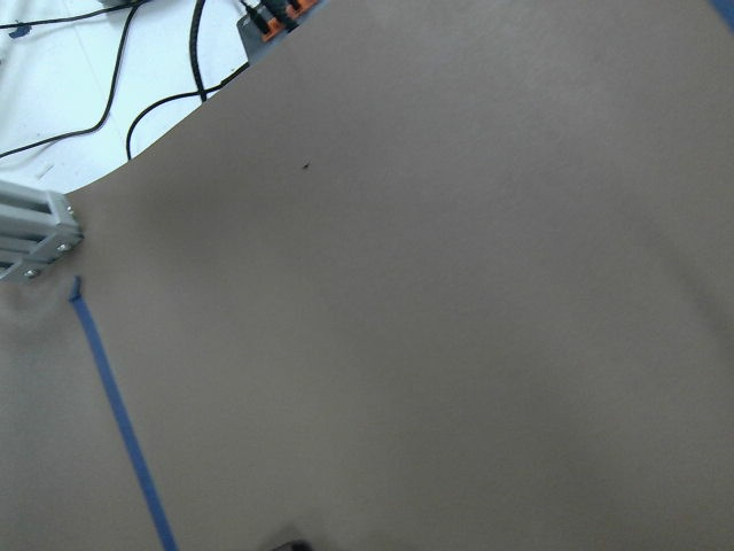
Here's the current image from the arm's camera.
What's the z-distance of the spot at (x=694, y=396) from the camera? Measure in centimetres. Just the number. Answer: 23.8
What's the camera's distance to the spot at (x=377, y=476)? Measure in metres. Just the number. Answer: 0.281
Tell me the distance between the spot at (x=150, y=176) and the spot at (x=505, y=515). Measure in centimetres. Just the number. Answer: 29.4
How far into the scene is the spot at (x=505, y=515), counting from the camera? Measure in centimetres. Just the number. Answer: 25.7
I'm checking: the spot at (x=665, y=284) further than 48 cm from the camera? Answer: No
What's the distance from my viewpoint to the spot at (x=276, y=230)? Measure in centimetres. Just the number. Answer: 31.7
